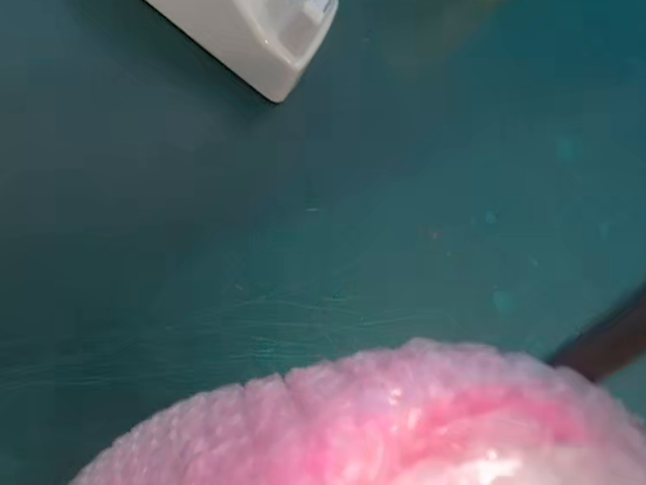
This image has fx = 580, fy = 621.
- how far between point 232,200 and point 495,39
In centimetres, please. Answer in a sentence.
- A straight line from point 232,200 to point 495,39 would be 19.7 cm long.
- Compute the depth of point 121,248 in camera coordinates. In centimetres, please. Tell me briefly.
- The distance between the lens and point 121,248 is 23.1 cm.
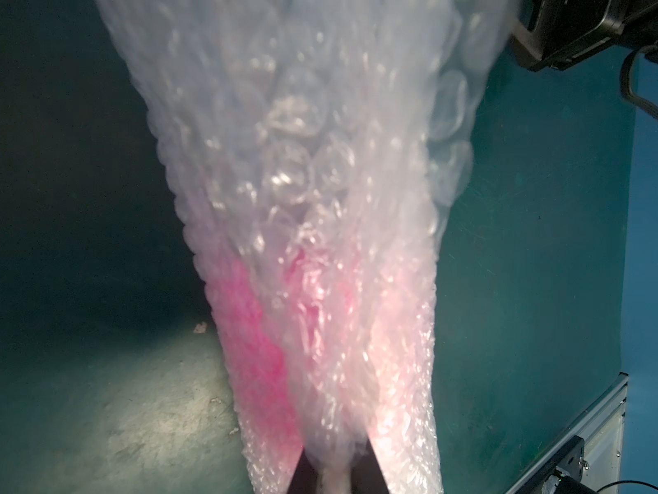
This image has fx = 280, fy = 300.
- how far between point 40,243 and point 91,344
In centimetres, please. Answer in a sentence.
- A straight line from point 40,243 to point 91,344 would be 4.2 cm long.
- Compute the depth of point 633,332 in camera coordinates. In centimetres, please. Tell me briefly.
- The distance between the lens and point 633,332 is 42.1 cm.
